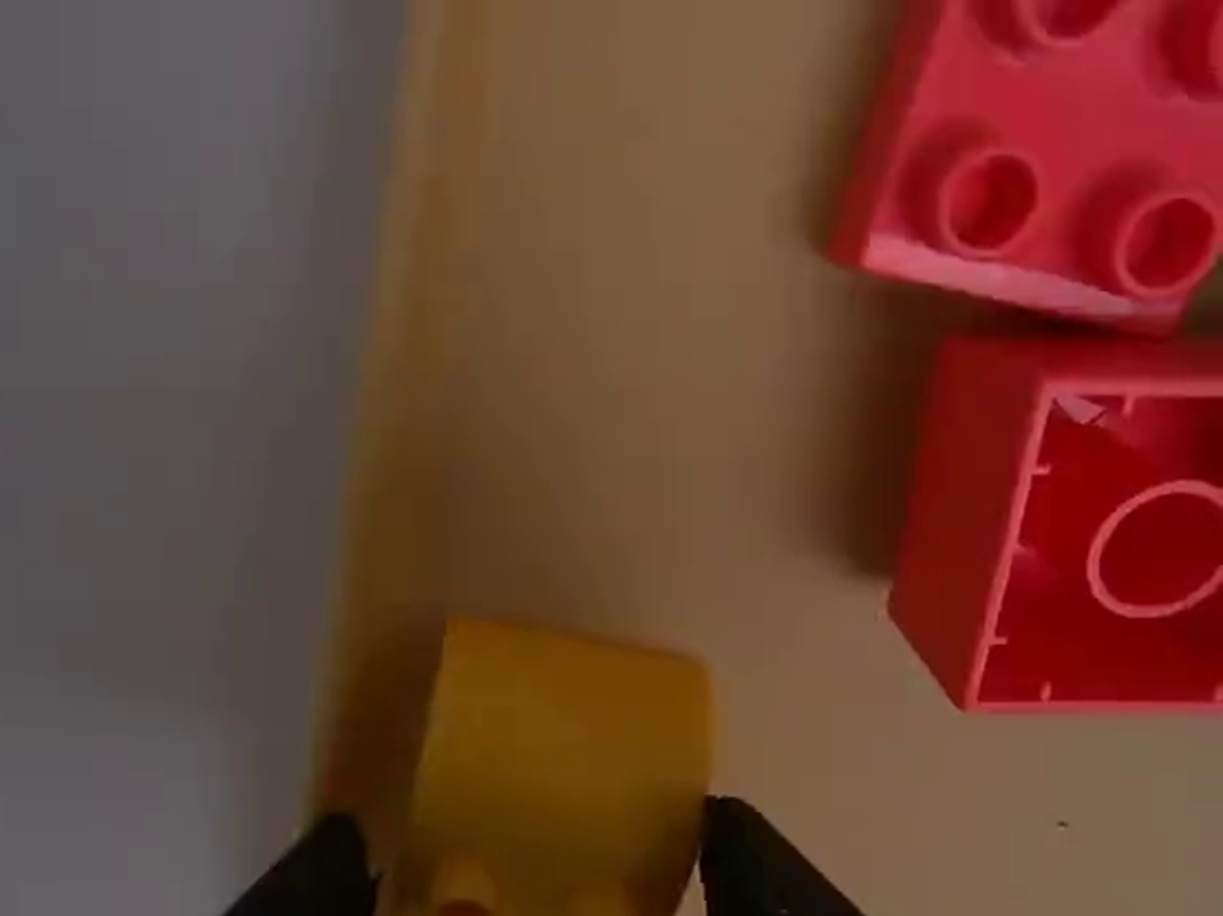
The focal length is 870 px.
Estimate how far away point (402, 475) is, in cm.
9.9
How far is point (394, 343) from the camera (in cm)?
9.2
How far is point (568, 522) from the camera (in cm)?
10.2
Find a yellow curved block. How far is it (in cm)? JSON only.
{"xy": [533, 888], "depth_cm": 8.7}
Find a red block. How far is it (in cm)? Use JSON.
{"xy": [1058, 579], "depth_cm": 8.2}
